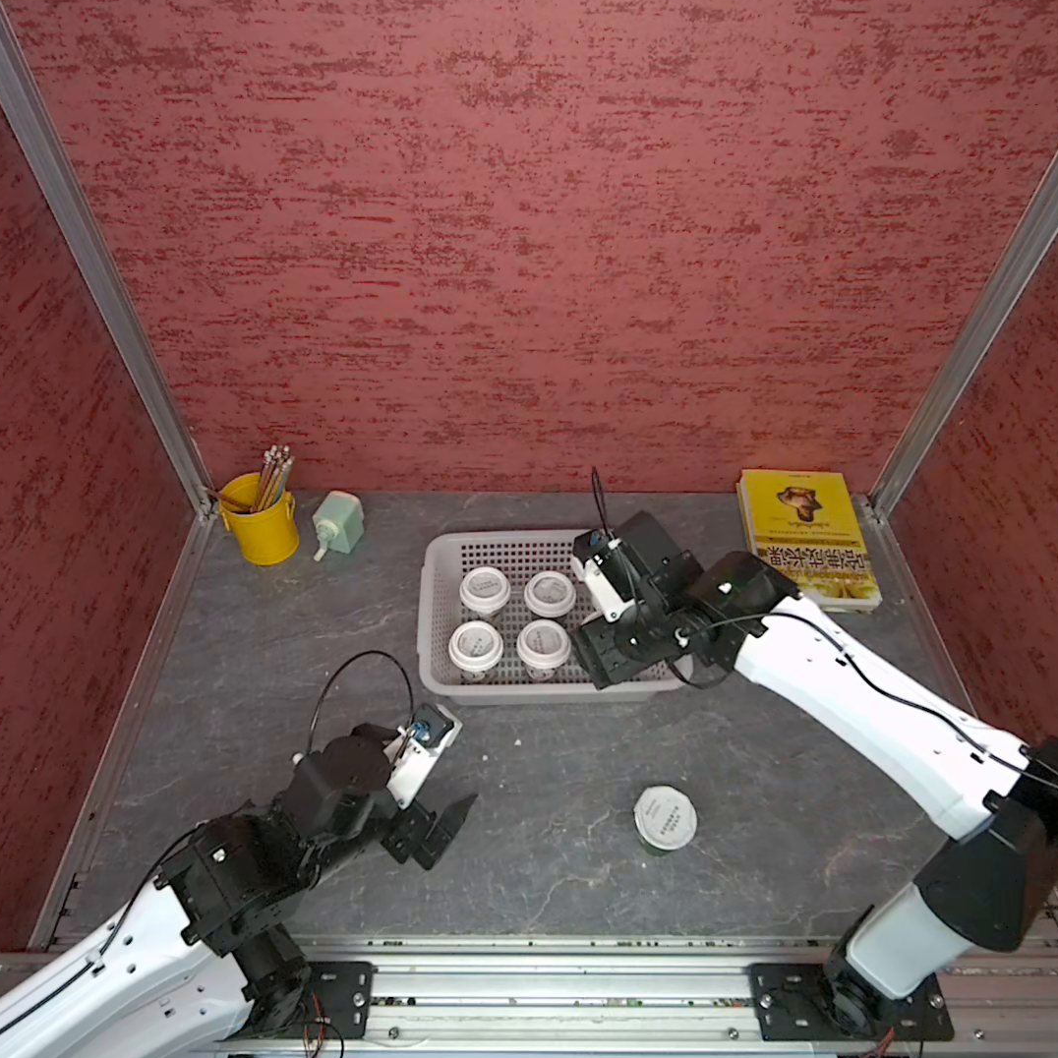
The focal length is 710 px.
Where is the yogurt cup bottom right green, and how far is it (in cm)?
(665, 816), 82.3 cm
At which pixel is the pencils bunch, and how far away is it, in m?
(275, 467), 1.042 m
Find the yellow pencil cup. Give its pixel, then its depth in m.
(266, 534), 1.101 m
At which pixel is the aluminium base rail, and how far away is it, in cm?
(499, 995), 76.8 cm
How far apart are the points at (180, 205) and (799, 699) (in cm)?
90.8
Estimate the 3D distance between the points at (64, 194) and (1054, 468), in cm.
125.3
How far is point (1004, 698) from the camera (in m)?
0.98
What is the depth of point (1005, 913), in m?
0.44
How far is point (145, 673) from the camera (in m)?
1.06
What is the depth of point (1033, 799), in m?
0.48
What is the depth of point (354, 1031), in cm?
73.2
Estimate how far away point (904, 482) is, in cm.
121.6
